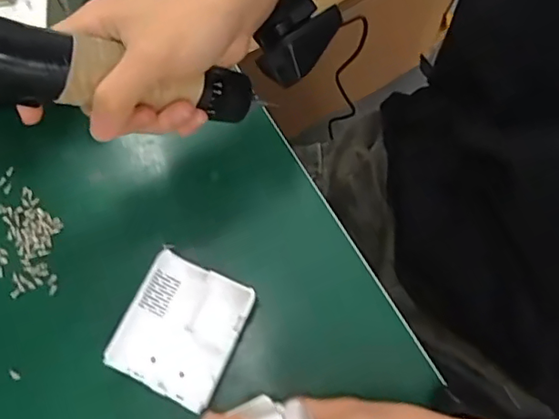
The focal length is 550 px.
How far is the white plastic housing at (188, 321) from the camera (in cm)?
35.3
